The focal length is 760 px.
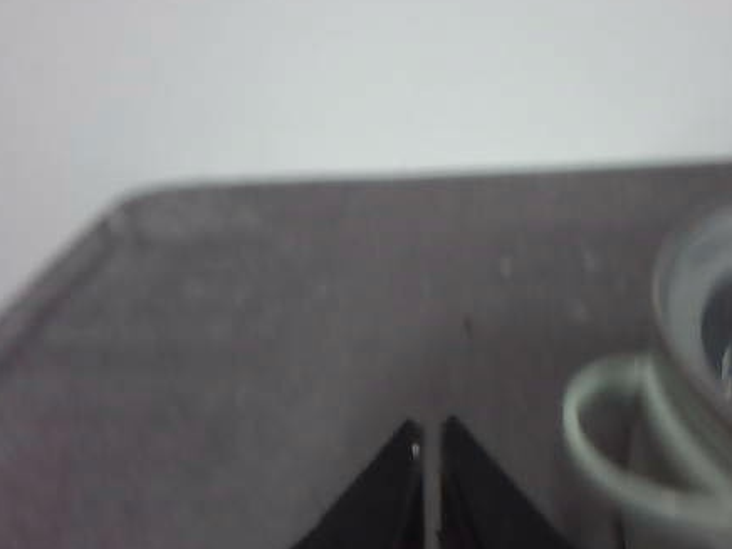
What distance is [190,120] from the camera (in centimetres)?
77.8

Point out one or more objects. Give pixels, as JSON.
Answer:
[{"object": "steamer handle", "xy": [640, 460]}]

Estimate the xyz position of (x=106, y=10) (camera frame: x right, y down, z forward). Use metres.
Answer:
(-0.240, -0.246, 0.736)

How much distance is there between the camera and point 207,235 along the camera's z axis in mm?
696

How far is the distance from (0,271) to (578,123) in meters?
0.636

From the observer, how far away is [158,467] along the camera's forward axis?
43.4cm

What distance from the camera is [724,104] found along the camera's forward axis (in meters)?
0.706

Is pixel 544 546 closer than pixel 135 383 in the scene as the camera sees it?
Yes

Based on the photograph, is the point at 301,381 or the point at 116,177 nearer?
the point at 301,381

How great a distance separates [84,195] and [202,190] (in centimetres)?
12.8

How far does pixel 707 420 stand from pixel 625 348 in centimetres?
27.6

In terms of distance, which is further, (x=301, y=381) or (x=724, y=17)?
(x=724, y=17)

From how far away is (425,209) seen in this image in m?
0.702

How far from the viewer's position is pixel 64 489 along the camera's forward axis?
0.428m

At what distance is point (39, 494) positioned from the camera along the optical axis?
0.427 metres

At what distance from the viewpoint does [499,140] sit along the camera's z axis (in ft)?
2.463

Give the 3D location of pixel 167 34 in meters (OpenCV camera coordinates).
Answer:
(-0.186, -0.227, 0.740)

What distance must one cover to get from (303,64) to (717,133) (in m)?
0.411
